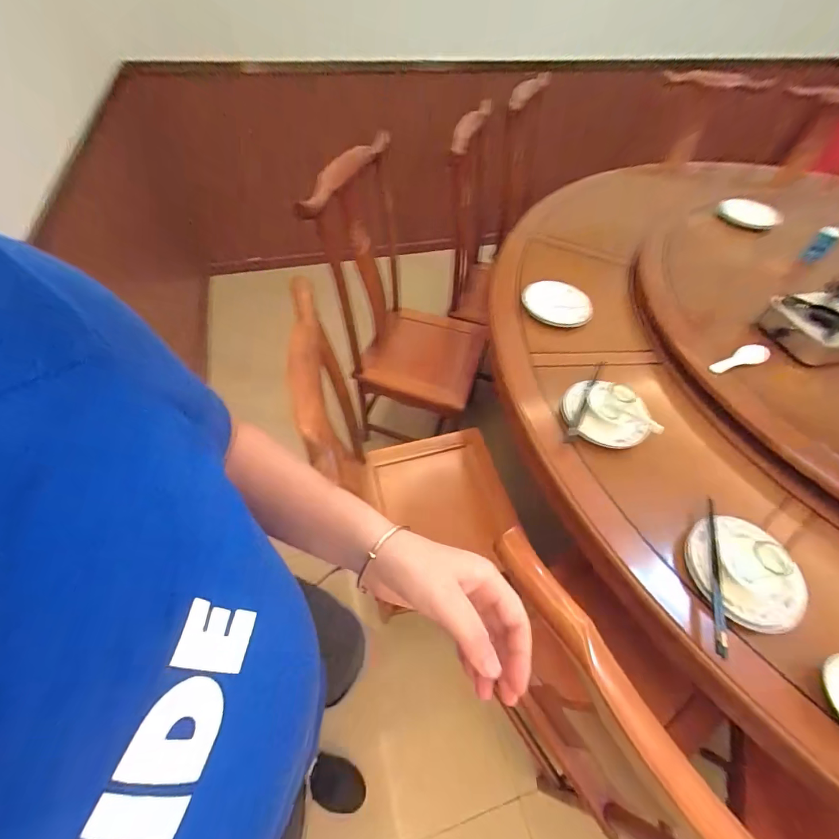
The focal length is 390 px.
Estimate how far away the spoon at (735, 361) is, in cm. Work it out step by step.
Opposite edges: (708, 367), (770, 351)
True size parallel to the image plane ≈ 13.6 cm
Size in the image = √((770 − 708)² + (367 − 351)²) = 64 px
Distance = focal length × true size / size in the image = 390 × 13.6 / 64 = 82.9 cm
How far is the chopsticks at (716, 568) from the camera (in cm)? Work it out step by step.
Opposite edges: (709, 498), (722, 658)
True size parallel to the image plane ≈ 25.9 cm
Size in the image = √((722 − 709)² + (658 − 498)²) = 161 px
Distance = focal length × true size / size in the image = 390 × 25.9 / 161 = 62.7 cm
